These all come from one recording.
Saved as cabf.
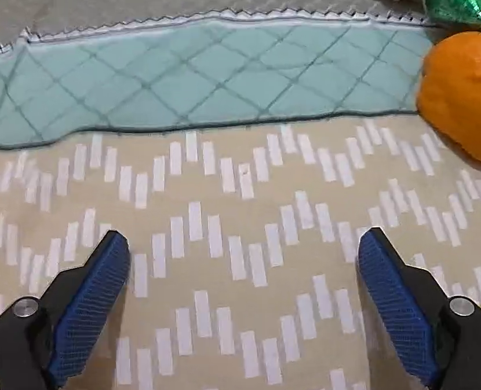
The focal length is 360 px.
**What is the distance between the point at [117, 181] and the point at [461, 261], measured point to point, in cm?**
14.7 centimetres

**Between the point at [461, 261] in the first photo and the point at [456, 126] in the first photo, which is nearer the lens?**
the point at [461, 261] in the first photo

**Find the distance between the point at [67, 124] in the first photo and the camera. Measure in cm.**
15.6 centimetres

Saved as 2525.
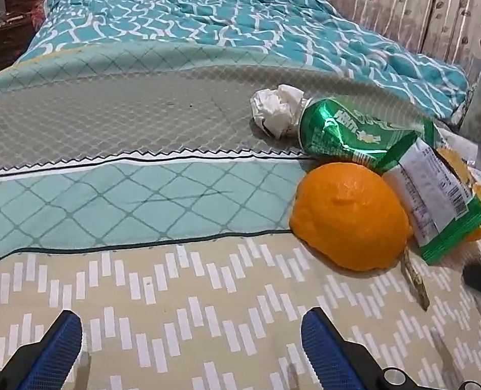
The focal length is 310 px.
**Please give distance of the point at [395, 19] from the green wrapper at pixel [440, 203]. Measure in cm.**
152.4 centimetres

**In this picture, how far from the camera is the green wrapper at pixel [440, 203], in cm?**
19.6 centimetres

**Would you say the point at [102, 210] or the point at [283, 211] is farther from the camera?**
the point at [283, 211]

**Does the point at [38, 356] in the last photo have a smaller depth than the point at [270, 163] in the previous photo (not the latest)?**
yes

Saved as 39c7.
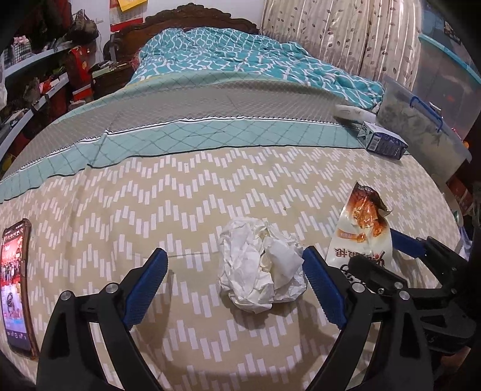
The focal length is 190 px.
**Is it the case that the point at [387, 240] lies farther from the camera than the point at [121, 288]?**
yes

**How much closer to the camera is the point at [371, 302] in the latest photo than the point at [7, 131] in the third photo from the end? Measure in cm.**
9.9 centimetres

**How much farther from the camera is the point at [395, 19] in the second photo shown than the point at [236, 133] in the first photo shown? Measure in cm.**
108.7 centimetres

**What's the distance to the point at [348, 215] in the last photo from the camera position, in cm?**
16.3 centimetres

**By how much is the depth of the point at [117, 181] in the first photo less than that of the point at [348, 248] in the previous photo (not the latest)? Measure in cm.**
3.3 centimetres

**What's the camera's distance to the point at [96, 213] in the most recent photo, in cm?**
14.7 centimetres

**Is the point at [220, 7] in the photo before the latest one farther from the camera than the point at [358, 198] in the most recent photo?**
yes

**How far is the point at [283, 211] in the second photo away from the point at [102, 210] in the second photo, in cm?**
11.9 centimetres

